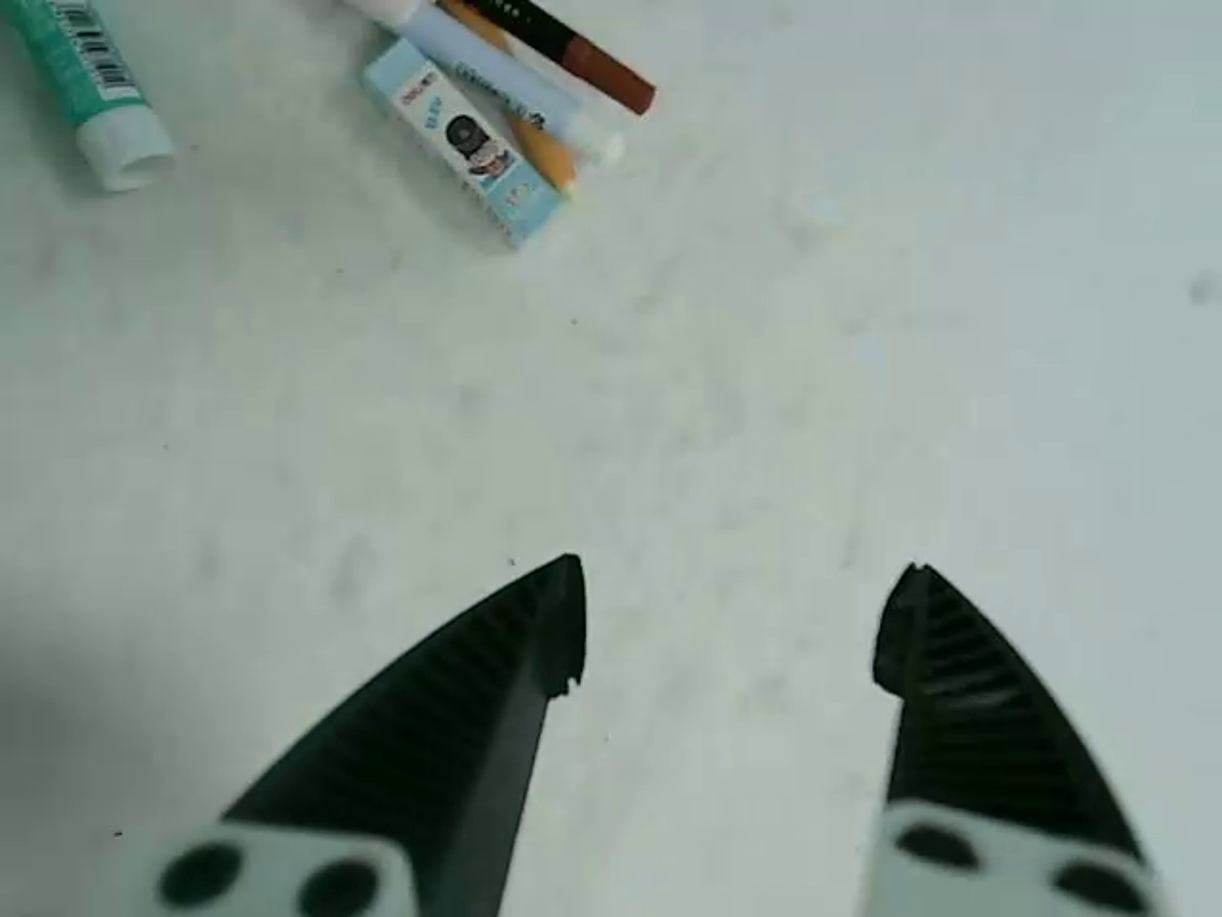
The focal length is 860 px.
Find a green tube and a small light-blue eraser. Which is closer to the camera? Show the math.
Green tube: pixel (86, 86), depth ≈ 21.2 cm
Small light-blue eraser: pixel (463, 140), depth ≈ 24.4 cm
Compare the depths: 21.2 < 24.4
Closer: green tube
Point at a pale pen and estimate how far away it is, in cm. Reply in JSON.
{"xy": [501, 81], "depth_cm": 25.3}
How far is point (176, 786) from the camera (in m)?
0.24
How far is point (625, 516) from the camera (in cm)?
27.3
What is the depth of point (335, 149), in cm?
24.3
